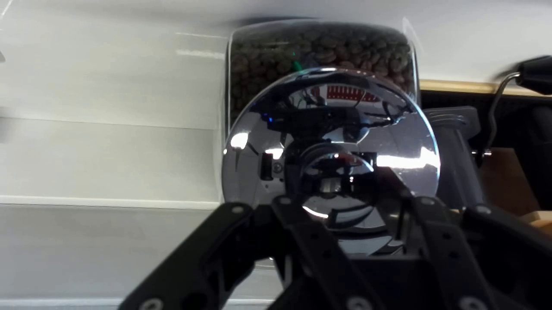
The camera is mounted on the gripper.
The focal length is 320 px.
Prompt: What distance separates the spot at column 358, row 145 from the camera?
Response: 17.5 cm

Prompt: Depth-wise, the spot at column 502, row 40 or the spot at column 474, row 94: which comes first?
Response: The spot at column 502, row 40

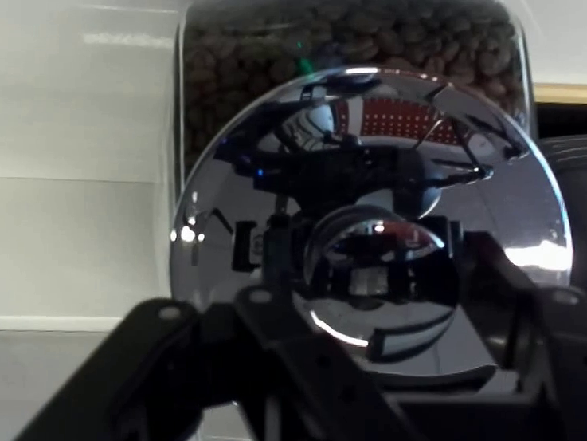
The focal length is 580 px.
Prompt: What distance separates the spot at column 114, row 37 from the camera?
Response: 29.3 cm

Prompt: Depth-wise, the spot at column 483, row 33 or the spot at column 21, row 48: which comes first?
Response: The spot at column 483, row 33

